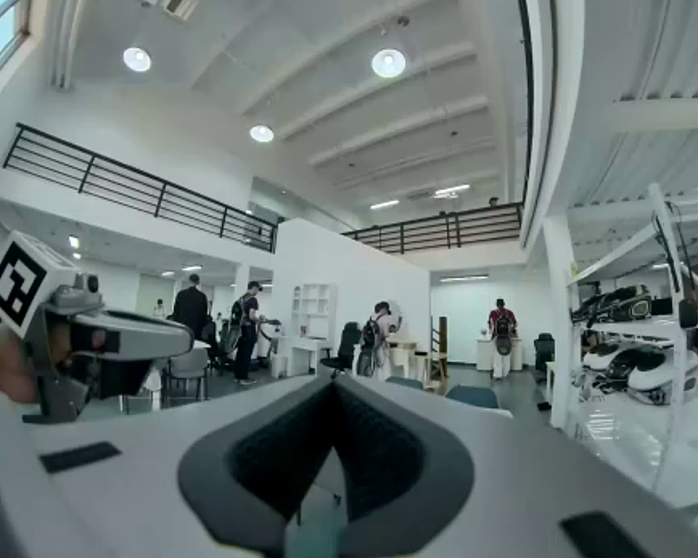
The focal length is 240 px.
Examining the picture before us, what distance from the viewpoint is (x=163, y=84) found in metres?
3.569

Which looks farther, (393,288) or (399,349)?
(393,288)

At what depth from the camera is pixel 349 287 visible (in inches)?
185.15

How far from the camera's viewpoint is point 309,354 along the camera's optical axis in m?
4.892

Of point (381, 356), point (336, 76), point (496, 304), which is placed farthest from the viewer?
point (496, 304)

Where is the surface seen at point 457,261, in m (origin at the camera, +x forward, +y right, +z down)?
(5.091, 2.384, -0.367)

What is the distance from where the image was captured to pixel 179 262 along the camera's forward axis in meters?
5.095

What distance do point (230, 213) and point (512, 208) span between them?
21.035 feet

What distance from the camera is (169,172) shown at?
4.070m

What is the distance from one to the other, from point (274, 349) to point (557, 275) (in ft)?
16.427

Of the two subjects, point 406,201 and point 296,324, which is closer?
point 296,324

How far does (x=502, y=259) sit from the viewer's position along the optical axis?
460.5cm

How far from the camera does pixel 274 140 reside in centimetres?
587.4

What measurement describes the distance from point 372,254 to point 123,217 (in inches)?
192.75

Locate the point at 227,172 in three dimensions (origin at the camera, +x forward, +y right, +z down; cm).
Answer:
(511.5, -291.1, -251.7)

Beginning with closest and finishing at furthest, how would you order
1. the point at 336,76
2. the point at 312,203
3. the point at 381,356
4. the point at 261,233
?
1. the point at 381,356
2. the point at 336,76
3. the point at 261,233
4. the point at 312,203

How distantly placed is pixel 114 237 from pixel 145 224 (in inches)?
28.63

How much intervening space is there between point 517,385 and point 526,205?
9.972 feet

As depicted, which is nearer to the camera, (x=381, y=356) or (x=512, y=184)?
(x=381, y=356)

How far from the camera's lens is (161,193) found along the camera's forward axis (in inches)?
155.86

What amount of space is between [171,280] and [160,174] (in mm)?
2895

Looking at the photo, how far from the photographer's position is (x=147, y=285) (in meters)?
5.143

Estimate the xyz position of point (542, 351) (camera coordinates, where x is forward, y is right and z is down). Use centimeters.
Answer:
(422.9, 398.8, 155.1)
